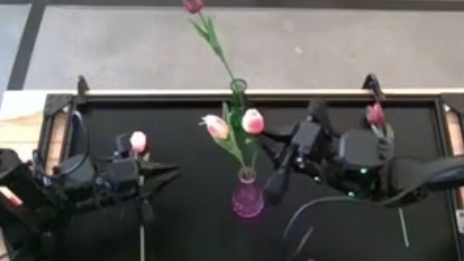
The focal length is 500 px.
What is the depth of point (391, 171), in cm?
77.3
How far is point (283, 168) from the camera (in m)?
0.797
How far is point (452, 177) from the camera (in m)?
0.720
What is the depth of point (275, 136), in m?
0.818
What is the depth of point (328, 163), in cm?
77.3
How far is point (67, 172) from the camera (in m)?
0.861
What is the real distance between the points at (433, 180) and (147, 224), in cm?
50.0
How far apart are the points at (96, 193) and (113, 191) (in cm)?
3.2
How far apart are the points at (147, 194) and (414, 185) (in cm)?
48.1
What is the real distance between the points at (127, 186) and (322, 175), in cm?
35.6
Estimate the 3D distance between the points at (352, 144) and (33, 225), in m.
0.584
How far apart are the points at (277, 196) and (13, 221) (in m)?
0.466
